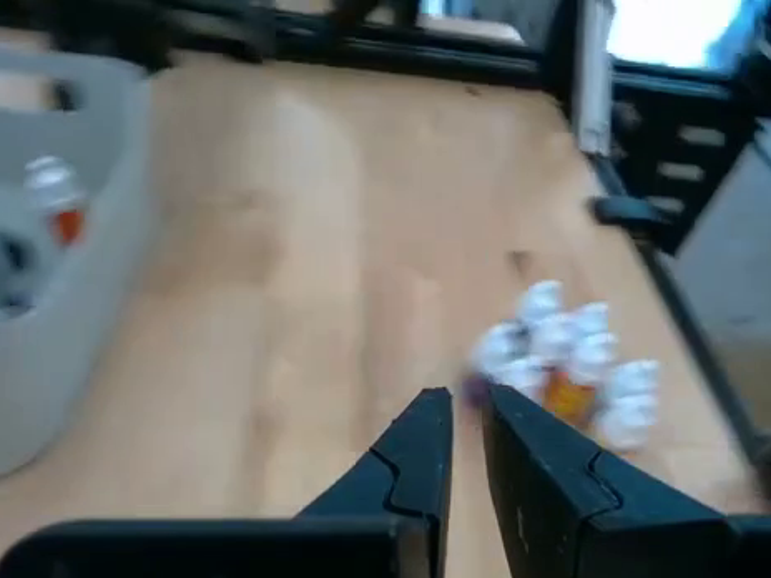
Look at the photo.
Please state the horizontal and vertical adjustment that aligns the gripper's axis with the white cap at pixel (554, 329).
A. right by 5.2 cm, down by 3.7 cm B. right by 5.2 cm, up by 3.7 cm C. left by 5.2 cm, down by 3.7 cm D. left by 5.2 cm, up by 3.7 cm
A.

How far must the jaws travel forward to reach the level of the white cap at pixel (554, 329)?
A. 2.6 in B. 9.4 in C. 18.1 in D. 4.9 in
D.

